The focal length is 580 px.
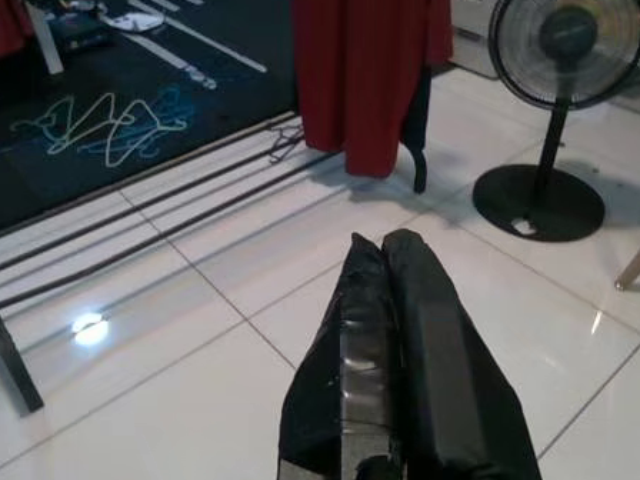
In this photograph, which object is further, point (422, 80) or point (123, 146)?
point (123, 146)

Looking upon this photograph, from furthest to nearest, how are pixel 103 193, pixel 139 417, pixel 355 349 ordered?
pixel 103 193 > pixel 139 417 > pixel 355 349

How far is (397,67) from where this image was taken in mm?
1180

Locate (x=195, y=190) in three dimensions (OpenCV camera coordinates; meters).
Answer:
(-0.320, -0.127, 1.511)

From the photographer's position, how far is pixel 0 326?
1014 mm

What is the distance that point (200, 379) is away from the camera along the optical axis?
3.518 feet

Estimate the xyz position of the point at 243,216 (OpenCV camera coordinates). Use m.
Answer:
(-0.184, -0.057, 1.427)

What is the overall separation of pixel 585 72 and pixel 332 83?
1.719 feet

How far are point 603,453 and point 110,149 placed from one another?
1389 mm

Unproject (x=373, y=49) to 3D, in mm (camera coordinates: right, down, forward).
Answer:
(110, -390, 1182)

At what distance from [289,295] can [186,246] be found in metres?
0.289

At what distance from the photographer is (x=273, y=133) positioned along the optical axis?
1.718m

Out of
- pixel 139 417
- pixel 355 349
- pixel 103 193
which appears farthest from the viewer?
pixel 103 193

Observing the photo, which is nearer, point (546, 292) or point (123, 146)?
point (546, 292)

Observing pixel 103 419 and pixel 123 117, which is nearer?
pixel 103 419

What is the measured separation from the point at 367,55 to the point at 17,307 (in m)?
0.888

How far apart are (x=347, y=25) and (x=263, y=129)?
1.956ft

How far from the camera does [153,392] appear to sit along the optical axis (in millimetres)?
1057

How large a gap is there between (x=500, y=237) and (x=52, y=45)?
1.622 metres

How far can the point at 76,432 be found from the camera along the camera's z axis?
3.291 ft

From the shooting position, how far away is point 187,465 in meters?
0.951

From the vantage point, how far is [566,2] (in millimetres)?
1141

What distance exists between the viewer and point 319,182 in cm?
152.4
